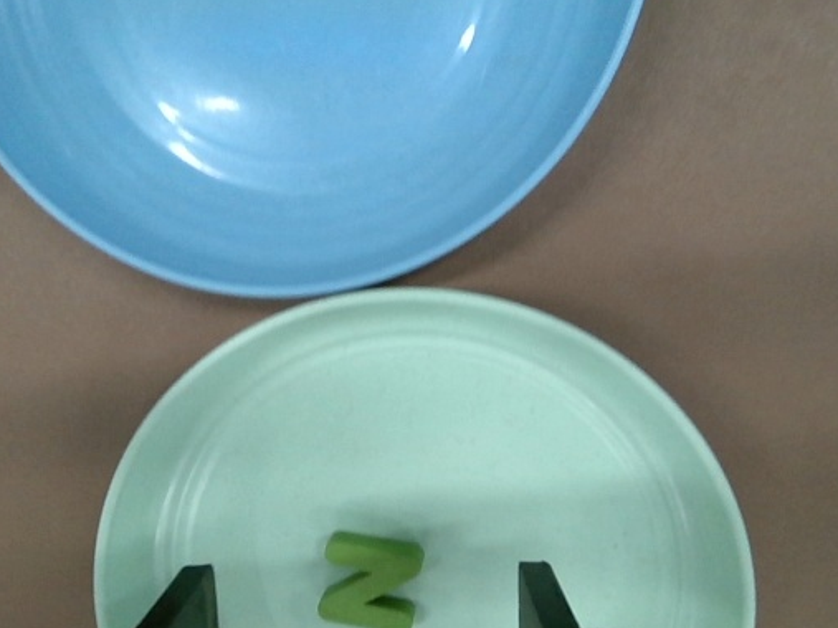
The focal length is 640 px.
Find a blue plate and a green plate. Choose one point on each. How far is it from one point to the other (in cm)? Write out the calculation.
Blue plate: at (291, 123), depth ≈ 19.3 cm
Green plate: at (463, 425), depth ≈ 20.2 cm
Offset across the image ≈ 10.7 cm
Depth offset = 20.2 - 19.3 = 0.9 cm
Straight-line distance = sqrt(offset across the image^2 + depth offset^2) = sqrt(10.7^2 + 0.9^2) = 10.7 cm
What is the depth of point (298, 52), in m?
0.190
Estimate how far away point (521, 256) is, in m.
0.199
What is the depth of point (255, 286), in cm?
17.9
